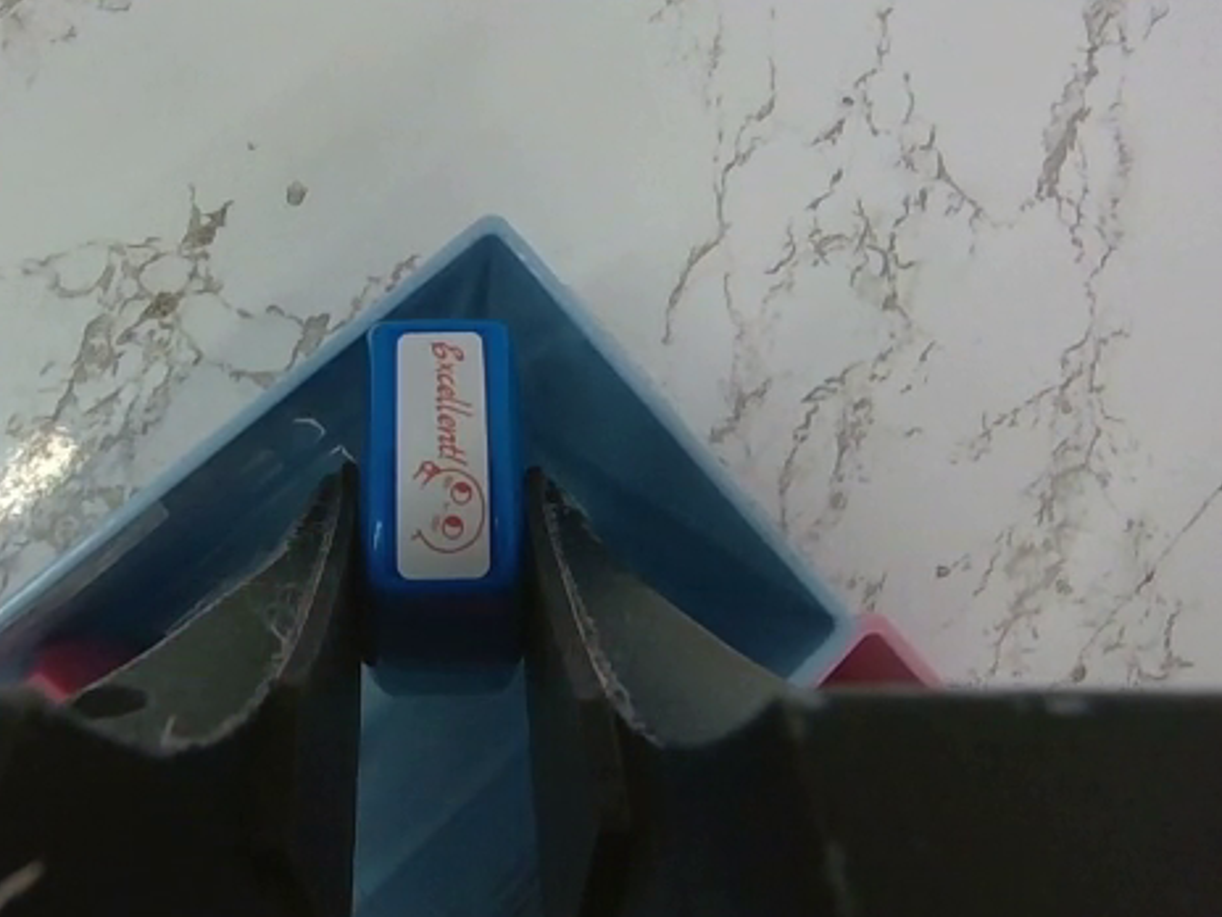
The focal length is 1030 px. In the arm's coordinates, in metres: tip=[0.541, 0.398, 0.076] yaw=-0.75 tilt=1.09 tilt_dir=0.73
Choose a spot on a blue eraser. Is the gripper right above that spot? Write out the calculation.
Blue eraser: at (441, 465)
Spot straight below the gripper: (448, 506)
Error right in the image ≈ -0.006 m
Error up in the image ≈ 0.003 m
Image right, in the arm's axes = (cos(yaw), sin(yaw)) = (cos(-0.75), sin(-0.75)) = (0.732, -0.682)
Image up, in the arm's axes = (-sin(yaw), cos(yaw)) = (0.682, 0.732)
Move = error right × image right + error up × image up = -0.006 × (0.732, -0.682) + 0.003 × (0.682, 0.732) = (-0.002, 0.006) m
Target = tip + move = (0.541, 0.398) + (-0.002, 0.006) = (0.539, 0.404) m
Distance to move = √((-0.002)² + 0.006²) = 0.006 m
Lined up (within 0.02 m)? 0.006 < 0.02, so yes
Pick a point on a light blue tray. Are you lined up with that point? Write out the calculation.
Light blue tray: at (446, 841)
Spot straight below the gripper: (448, 506)
Error right in the image ≈ 0.007 m
Error up in the image ≈ -0.058 m
Image right, in the arm's axes = (cos(yaw), sin(yaw)) = (cos(-0.75), sin(-0.75)) = (0.732, -0.682)
Image up, in the arm's axes = (-sin(yaw), cos(yaw)) = (0.682, 0.732)
Move = error right × image right + error up × image up = 0.007 × (0.732, -0.682) + (-0.058) × (0.682, 0.732) = (-0.034, -0.047) m
Target = tip + move = (0.541, 0.398) + (-0.034, -0.047) = (0.507, 0.351) m
Distance to move = √((-0.034)² + (-0.047)²) = 0.058 m
Lined up (within 0.02 m)? 0.058 ≥ 0.02, so no
